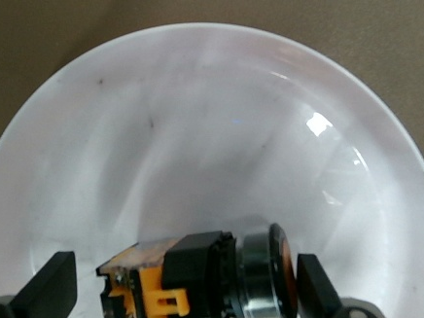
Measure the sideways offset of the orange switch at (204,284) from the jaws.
Right 7 millimeters.
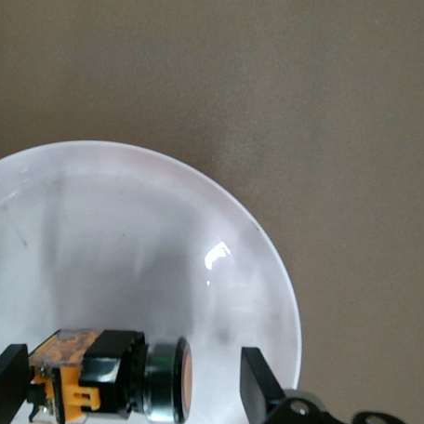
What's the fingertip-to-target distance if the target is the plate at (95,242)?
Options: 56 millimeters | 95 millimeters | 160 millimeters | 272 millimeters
56 millimeters
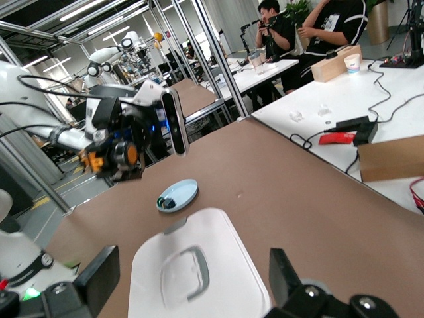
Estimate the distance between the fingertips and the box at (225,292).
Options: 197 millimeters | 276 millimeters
276 millimeters
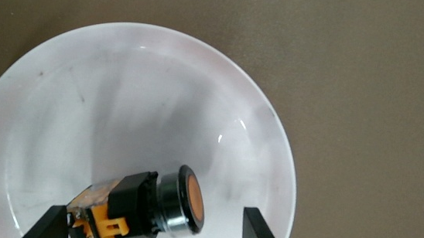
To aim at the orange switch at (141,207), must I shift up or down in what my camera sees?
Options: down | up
up
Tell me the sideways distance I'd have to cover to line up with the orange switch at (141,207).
Left 8 millimeters.
